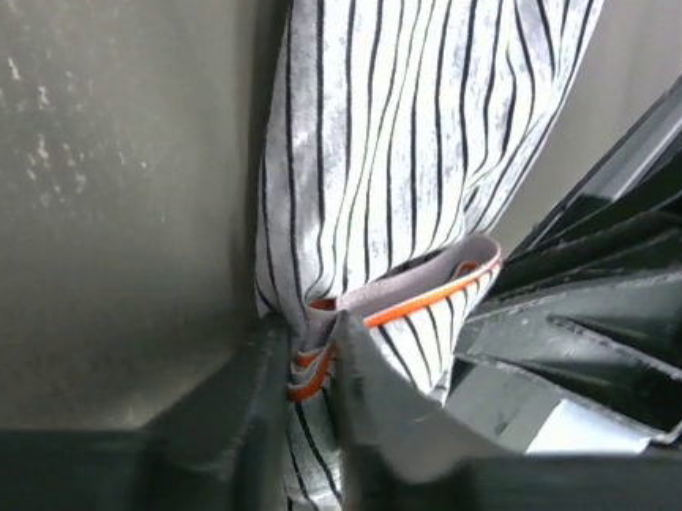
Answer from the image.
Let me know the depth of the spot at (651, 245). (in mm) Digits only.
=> 180
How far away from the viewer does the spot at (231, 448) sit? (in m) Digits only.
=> 0.069
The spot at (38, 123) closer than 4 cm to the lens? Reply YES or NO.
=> NO
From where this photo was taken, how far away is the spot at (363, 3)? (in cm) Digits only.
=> 12.2
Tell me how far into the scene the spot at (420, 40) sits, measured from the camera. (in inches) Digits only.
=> 5.4
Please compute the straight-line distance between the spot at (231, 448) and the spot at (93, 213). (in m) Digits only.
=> 0.054
